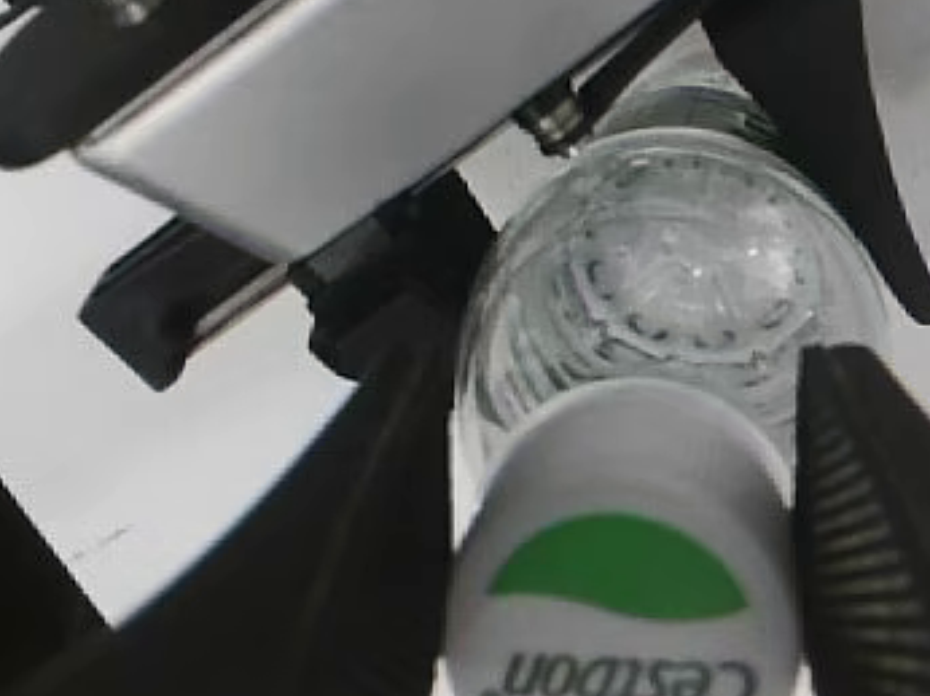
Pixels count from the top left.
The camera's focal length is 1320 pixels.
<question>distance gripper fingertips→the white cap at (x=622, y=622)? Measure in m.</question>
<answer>Close to 0.017 m.</answer>
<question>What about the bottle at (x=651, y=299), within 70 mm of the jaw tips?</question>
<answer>yep</answer>
